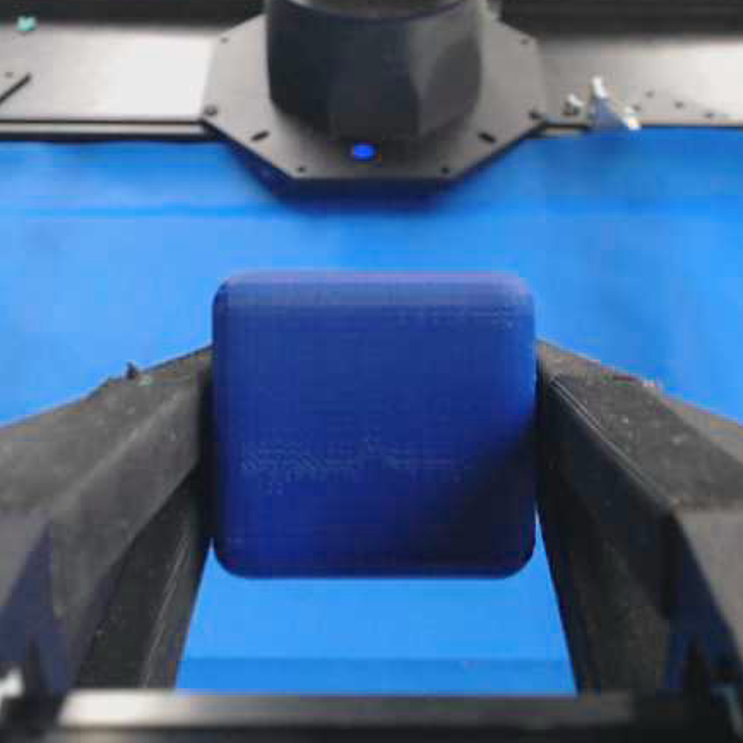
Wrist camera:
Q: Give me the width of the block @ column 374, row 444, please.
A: 4.2 cm
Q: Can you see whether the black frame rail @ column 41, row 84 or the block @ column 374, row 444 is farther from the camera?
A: the black frame rail
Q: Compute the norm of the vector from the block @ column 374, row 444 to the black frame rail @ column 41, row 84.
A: 61.7 cm
